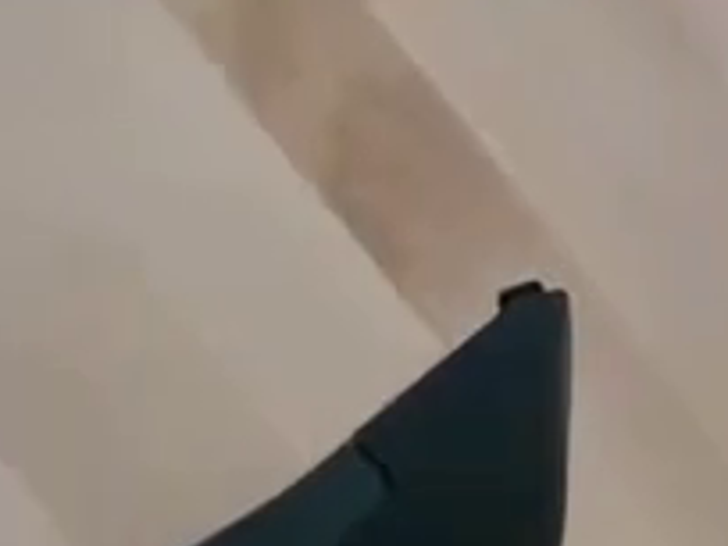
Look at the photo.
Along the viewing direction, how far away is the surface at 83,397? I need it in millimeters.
Its depth is about 266 millimeters.
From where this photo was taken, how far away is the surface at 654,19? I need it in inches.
Depth: 14 inches.
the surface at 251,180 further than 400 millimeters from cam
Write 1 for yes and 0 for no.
0
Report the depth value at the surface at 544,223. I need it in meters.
I'd estimate 0.32 meters.
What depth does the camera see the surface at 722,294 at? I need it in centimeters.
Looks like 33 centimeters.
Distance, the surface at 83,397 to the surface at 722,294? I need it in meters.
0.18 meters
